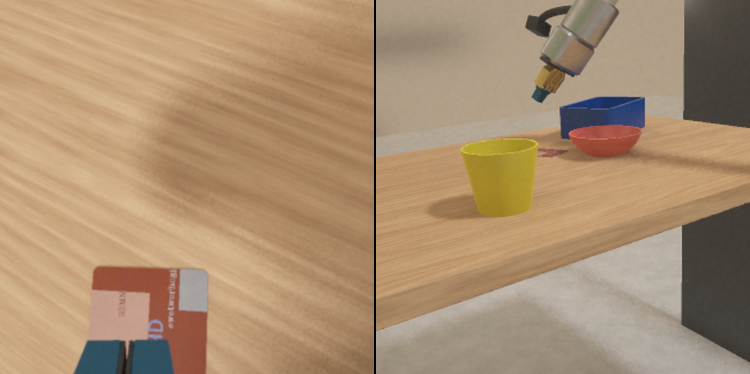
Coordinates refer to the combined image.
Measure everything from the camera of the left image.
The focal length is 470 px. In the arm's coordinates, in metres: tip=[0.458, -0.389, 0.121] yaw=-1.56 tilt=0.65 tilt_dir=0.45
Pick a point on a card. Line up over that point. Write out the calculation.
Card: at (157, 317)
Where the gripper would land if it went straight down: (208, 331)
Error right in the image ~ -0.023 m
Error up in the image ~ 0.006 m
Image right, in the arm's axes = (cos(yaw), sin(yaw)) = (cos(-1.56), sin(-1.56)) = (0.011, -1.000)
Image up, in the arm's axes = (-sin(yaw), cos(yaw)) = (1.000, 0.011)
Move = error right * image right + error up * image up = -0.023 * (0.011, -1.000) + 0.006 * (1.000, 0.011) = (0.006, 0.023) m
Target = tip + move = (0.458, -0.389) + (0.006, 0.023) = (0.464, -0.366) m
Distance to move = sqrt(0.006**2 + 0.023**2) = 0.024 m
Lined up before the move (within 0.02 m)? 0.024 >= 0.02, so no
